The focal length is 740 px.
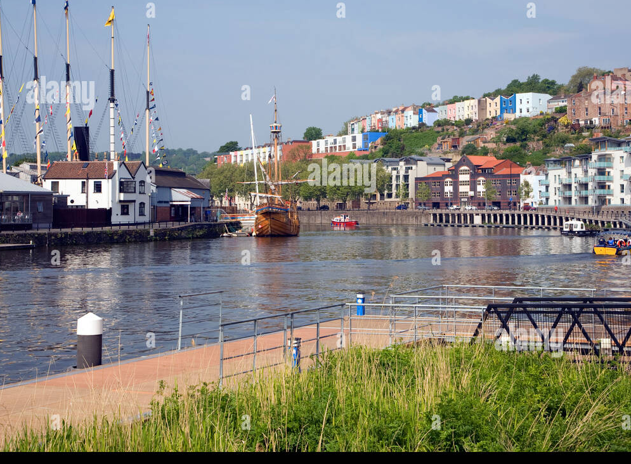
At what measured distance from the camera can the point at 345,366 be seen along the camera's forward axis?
535 inches

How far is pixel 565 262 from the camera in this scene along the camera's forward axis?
67.2 metres

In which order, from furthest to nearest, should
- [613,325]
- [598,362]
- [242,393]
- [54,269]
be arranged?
1. [54,269]
2. [613,325]
3. [598,362]
4. [242,393]

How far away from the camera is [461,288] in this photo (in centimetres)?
4430

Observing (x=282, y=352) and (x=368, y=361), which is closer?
(x=368, y=361)

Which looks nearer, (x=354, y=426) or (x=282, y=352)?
(x=354, y=426)

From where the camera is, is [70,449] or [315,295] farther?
[315,295]

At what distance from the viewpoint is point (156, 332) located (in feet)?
92.7

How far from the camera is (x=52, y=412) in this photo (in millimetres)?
11490

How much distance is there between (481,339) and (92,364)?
27.2 feet

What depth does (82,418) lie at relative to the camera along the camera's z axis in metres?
10.7

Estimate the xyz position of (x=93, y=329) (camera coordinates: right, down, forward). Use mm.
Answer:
(-4773, 2091, 16227)

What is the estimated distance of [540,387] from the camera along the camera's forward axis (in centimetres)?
1209

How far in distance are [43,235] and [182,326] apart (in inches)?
2121

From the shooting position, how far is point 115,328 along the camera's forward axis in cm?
2947

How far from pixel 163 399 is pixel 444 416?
442 centimetres

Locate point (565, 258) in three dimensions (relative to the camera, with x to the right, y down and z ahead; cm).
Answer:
(2440, 258, 7169)

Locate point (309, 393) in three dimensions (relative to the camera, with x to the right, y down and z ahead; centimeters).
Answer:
(-10, 260, 1202)

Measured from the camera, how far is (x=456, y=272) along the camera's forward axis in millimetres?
56298

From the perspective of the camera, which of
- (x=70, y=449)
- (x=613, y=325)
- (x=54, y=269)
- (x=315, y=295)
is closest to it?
(x=70, y=449)

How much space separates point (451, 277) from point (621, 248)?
31054mm

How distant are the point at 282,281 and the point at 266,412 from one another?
3891cm
